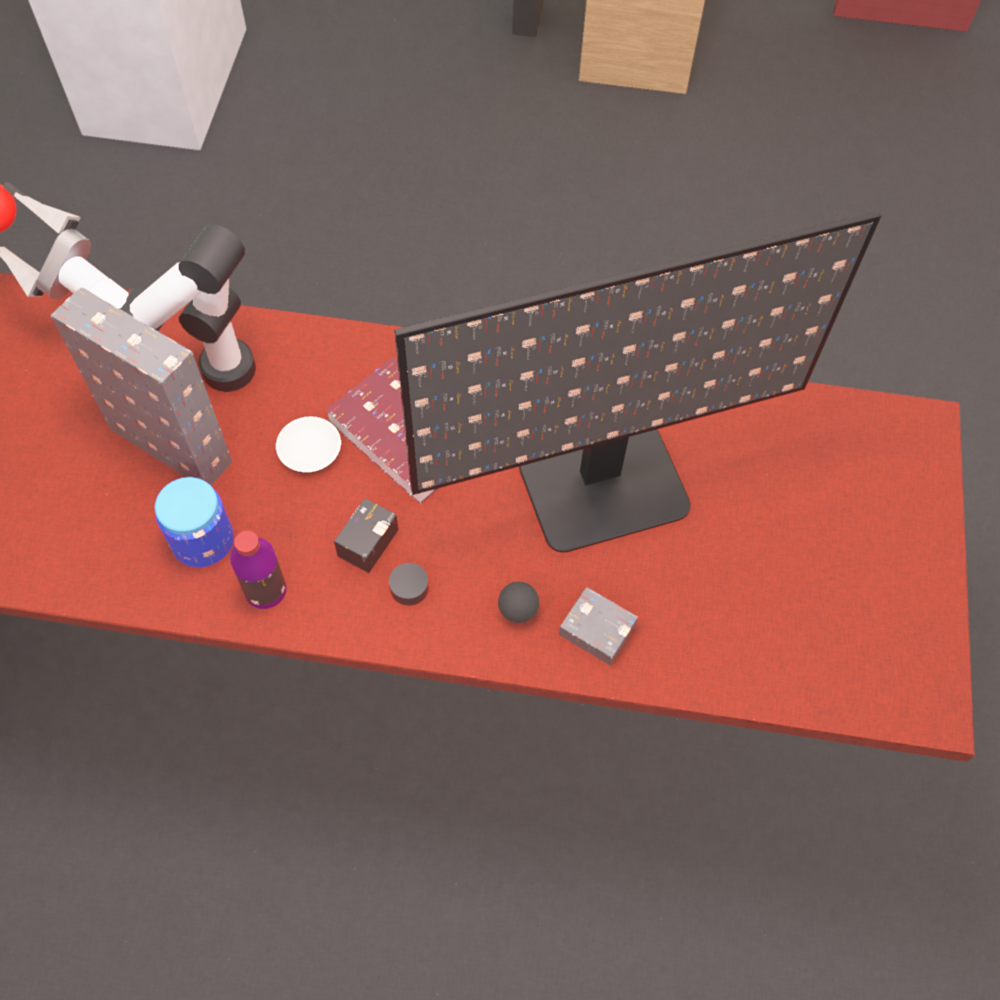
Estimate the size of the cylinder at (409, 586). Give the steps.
Real span ≈ 5.9 cm
Endpoints: (409, 563), (409, 605)
Apparent span = 605 - 563 = 42 px
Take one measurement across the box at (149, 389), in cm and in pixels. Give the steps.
Real span ≈ 25.2 cm
Endpoints: (59, 332), (222, 435)
Apparent span = sqrt((222 - 59)^2 + (435 - 332)^2) = 193 px
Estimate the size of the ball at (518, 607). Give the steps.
Real span ≈ 5.5 cm
Endpoints: (518, 581), (518, 622)
Apparent span = 622 - 581 = 41 px
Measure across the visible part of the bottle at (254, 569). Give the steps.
Real span ≈ 5.5 cm
Endpoints: (237, 577), (277, 560)
Apparent span = sqrt((277 - 237)^2 + (577 - 560)^2) = 43 px
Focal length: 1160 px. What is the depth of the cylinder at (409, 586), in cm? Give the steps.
Depth = focal length * real span / apparent span = 1160 * 5.9 / 42 = 163.0 cm
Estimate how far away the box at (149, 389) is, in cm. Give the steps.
Depth = focal length * real span / apparent span = 1160 * 25.2 / 193 = 151.5 cm
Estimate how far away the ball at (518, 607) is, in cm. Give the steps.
Depth = focal length * real span / apparent span = 1160 * 5.5 / 41 = 155.6 cm
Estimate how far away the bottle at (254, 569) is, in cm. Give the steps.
Depth = focal length * real span / apparent span = 1160 * 5.5 / 43 = 148.4 cm
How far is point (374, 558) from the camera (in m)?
1.614
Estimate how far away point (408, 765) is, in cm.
226.5
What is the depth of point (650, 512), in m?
1.666
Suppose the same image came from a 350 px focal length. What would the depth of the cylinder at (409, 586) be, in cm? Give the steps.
Depth = focal length * real span / apparent span = 350 * 5.9 / 42 = 49.2 cm
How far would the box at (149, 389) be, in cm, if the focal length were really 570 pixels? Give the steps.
Depth = focal length * real span / apparent span = 570 * 25.2 / 193 = 74.4 cm
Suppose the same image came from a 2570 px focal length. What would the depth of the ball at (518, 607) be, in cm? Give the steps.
Depth = focal length * real span / apparent span = 2570 * 5.5 / 41 = 344.8 cm
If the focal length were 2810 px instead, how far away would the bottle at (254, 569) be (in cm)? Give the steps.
Depth = focal length * real span / apparent span = 2810 * 5.5 / 43 = 359.4 cm
